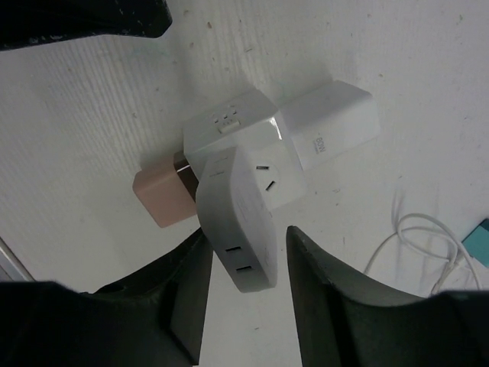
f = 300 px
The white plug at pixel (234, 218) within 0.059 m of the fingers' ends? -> yep
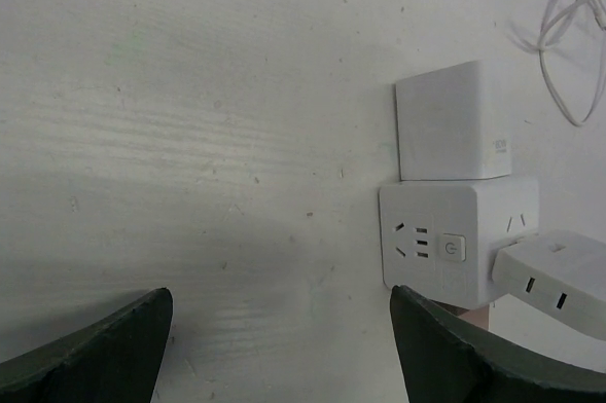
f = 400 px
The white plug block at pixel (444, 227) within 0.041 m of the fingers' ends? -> nope
